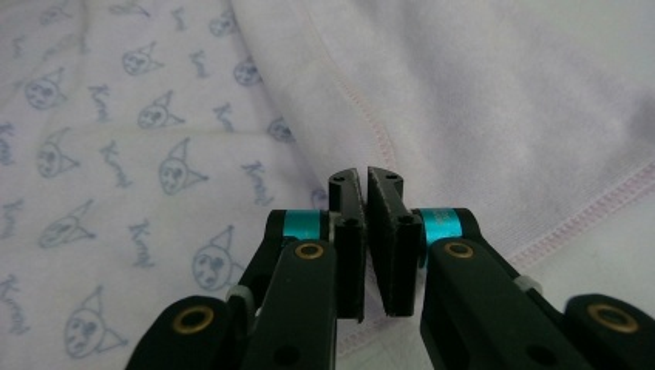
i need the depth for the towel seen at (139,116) roughly 0.190 meters
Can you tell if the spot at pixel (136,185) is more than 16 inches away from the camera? no
